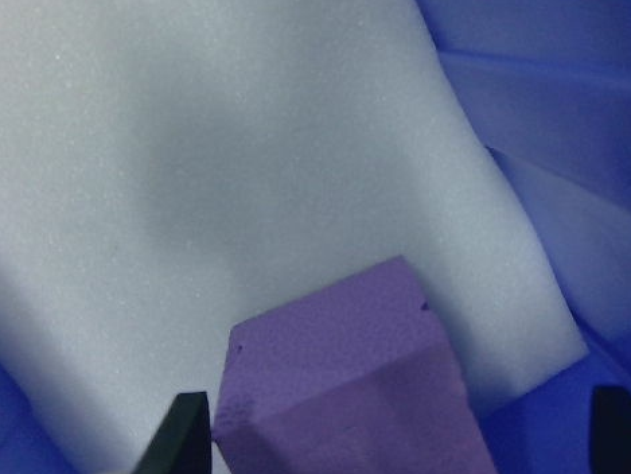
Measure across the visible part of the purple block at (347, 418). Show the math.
Actual span: about 5.9 cm
Edges: (227, 463), (461, 376)
Apparent span = sqrt((461 - 227)^2 + (463 - 376)^2) = 250 px
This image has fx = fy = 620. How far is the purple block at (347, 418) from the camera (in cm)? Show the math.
Depth = focal length * actual span / apparent span = 620 * 5.9 / 250 = 14.6 cm
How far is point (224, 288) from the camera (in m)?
0.203
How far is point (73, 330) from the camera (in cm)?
20.0
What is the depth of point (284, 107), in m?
0.192
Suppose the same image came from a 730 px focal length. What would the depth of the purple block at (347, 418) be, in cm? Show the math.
Depth = focal length * actual span / apparent span = 730 * 5.9 / 250 = 17.2 cm
